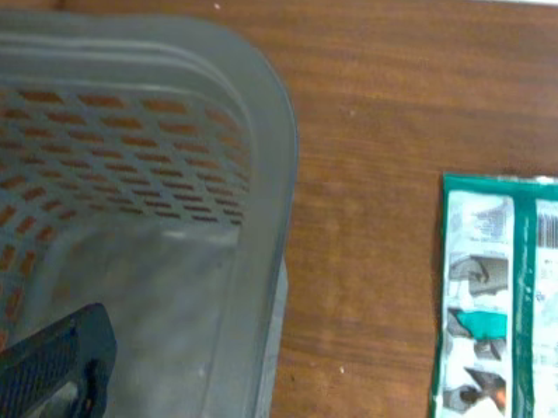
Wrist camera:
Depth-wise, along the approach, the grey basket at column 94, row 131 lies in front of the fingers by 7.2 inches.
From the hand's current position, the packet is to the right.
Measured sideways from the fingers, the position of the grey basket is 5.8 inches to the left.
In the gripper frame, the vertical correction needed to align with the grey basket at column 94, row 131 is 1.1 inches down.
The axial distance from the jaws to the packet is 11.3 inches.
